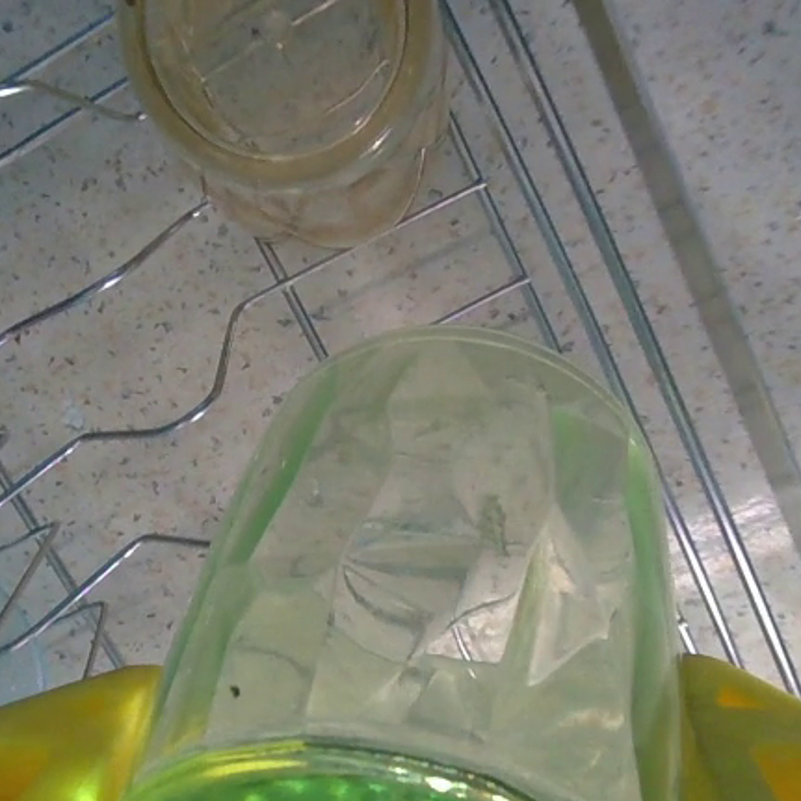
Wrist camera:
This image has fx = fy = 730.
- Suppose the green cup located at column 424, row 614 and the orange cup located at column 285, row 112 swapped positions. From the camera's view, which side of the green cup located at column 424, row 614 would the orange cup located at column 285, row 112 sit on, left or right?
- right
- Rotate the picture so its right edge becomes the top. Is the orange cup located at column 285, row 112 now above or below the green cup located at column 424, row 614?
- below
